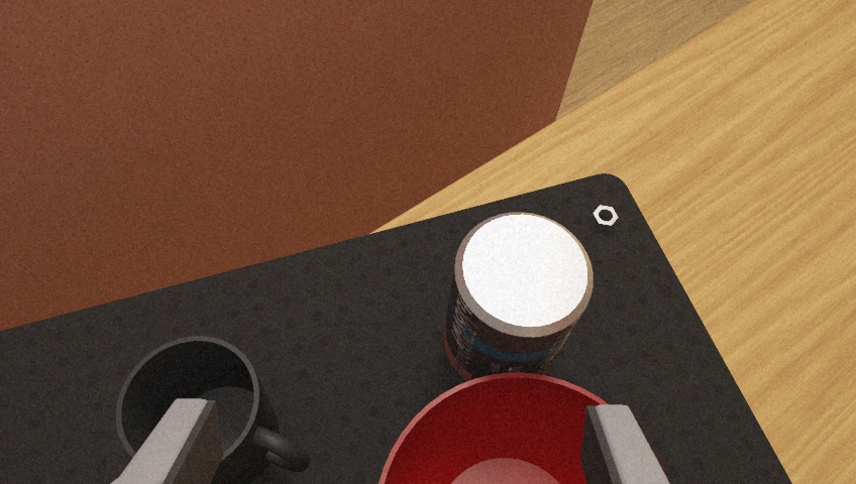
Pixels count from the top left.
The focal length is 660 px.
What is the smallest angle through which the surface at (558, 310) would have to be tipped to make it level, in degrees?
Roughly 0 degrees
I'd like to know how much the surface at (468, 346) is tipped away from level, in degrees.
Roughly 90 degrees
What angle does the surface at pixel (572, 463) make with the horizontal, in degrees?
Roughly 53 degrees
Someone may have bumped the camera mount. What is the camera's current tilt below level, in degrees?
Roughly 61 degrees
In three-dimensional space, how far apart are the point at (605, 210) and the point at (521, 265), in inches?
Roughly 6.6 in
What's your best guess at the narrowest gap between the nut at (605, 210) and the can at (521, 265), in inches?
Roughly 3.2 in
